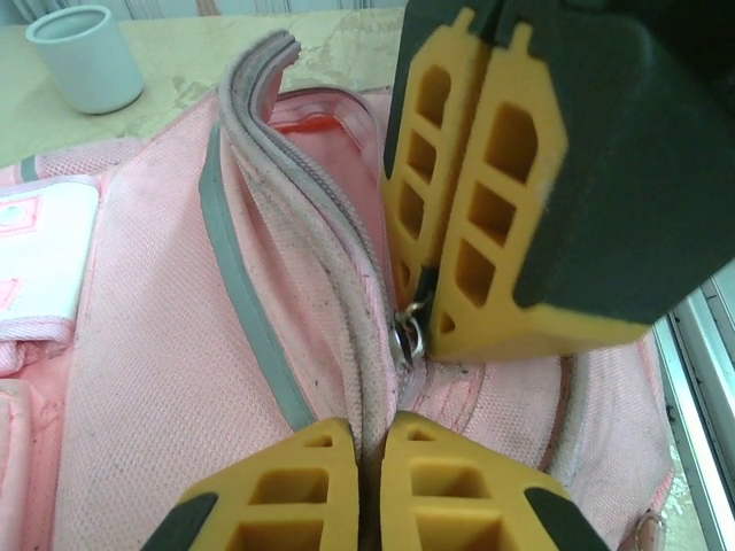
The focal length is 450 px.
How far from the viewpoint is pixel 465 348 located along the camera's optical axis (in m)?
0.083

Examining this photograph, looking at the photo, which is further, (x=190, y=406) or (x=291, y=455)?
(x=190, y=406)

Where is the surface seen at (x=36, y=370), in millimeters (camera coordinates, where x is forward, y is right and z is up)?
(193, -142, -41)

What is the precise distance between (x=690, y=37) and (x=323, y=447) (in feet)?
0.244

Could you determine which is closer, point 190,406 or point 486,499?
point 486,499

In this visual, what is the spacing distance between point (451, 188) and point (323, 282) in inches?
1.34

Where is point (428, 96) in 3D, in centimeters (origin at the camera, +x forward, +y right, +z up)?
(8.6, 1.3, 3.4)

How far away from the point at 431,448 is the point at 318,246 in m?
0.046

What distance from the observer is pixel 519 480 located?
0.210 feet

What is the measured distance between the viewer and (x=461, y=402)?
0.379 ft

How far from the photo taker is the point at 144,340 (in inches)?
6.28

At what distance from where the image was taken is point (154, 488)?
0.125 metres

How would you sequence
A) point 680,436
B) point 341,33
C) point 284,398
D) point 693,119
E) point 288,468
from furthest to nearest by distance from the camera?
point 341,33, point 680,436, point 284,398, point 288,468, point 693,119

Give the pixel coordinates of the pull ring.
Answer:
(410,334)

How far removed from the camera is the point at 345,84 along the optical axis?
43.9 centimetres

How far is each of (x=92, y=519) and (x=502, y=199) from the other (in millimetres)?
138

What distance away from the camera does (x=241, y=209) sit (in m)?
0.144

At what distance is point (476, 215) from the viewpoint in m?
0.075
